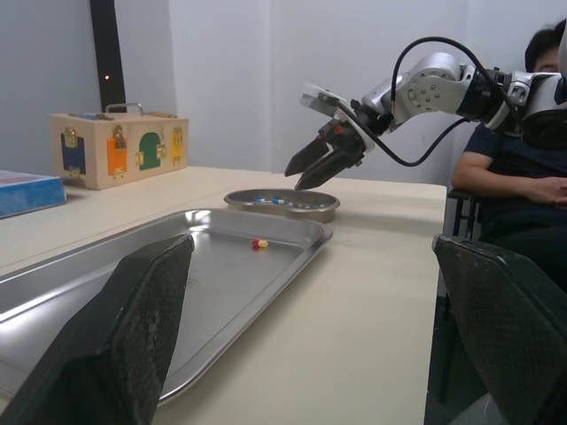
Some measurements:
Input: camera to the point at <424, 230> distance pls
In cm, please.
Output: The point at <424, 230> sits about 43.1cm away.
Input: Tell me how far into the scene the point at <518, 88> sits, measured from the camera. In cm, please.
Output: 38.3cm or so.
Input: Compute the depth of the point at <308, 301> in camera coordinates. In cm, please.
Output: Looks like 27.9cm.
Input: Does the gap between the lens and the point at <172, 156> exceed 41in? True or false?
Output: False.
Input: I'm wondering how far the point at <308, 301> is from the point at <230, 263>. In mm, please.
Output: Somewhere around 105mm.
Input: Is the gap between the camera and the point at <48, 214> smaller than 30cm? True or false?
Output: False.
